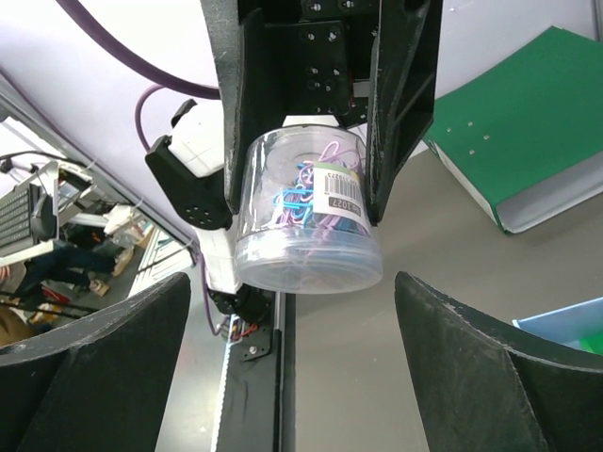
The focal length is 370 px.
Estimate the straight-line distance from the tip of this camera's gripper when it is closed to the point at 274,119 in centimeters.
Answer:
9.1

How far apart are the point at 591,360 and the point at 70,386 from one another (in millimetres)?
98

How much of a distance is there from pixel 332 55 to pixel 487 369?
15.6 cm

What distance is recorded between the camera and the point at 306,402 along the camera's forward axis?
1.864ft

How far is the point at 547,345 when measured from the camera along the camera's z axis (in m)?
0.080

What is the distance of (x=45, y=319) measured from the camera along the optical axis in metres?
2.605

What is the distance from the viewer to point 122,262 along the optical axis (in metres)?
2.710

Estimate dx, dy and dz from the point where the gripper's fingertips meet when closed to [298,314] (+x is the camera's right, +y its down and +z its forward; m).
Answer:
(-0.002, 0.140, 0.542)

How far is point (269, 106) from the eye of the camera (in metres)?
0.187

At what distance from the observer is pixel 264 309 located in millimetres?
717

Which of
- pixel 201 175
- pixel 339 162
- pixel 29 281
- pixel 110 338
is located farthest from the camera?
pixel 29 281

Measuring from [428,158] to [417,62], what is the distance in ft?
2.023

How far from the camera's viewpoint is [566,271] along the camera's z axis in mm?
464

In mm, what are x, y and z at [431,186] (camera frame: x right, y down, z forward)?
(244, -79, 688)

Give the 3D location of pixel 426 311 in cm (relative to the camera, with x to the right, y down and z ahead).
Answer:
(3.8, 2.5, 11.3)

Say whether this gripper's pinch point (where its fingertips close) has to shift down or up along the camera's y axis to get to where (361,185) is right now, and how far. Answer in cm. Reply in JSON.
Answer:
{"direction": "up", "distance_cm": 3.7}

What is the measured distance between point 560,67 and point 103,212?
79.13 inches

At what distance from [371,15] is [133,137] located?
29.14 inches

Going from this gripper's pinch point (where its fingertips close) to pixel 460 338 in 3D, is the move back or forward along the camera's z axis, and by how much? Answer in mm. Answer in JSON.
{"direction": "back", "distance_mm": 58}

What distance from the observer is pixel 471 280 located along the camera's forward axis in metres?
0.531

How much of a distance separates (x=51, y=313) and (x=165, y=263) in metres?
1.987

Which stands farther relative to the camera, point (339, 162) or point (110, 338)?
point (339, 162)

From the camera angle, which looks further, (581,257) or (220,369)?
(220,369)

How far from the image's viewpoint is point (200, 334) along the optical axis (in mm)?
823

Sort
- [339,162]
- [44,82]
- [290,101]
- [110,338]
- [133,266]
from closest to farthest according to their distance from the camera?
[110,338], [339,162], [290,101], [44,82], [133,266]

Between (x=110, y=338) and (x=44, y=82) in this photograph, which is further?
(x=44, y=82)

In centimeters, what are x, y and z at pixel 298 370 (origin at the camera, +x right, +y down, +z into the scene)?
(-0.5, 23.6, 61.3)
